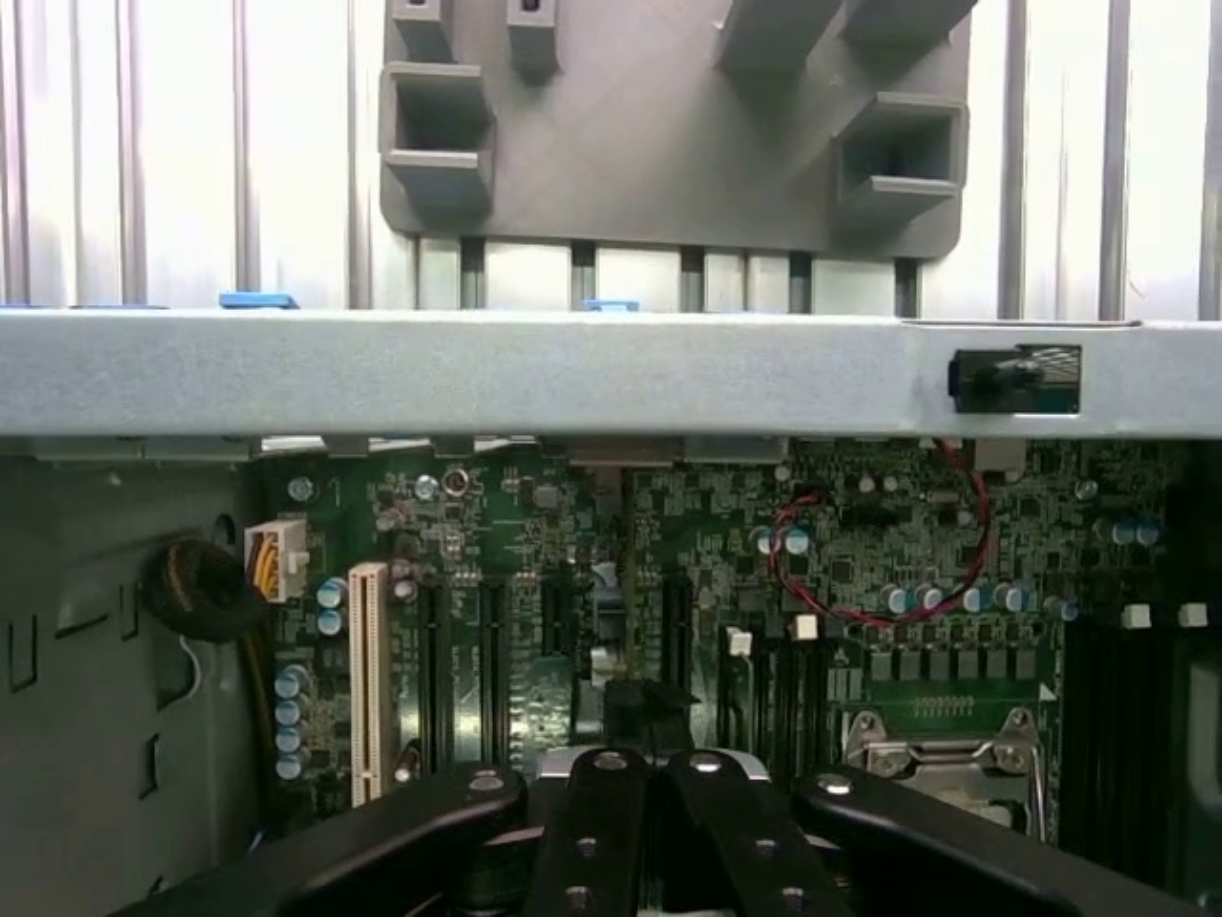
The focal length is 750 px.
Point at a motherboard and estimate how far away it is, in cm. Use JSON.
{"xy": [489, 583], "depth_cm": 25.1}
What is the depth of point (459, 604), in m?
0.253
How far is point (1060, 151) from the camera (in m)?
0.280
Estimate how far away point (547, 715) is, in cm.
25.6
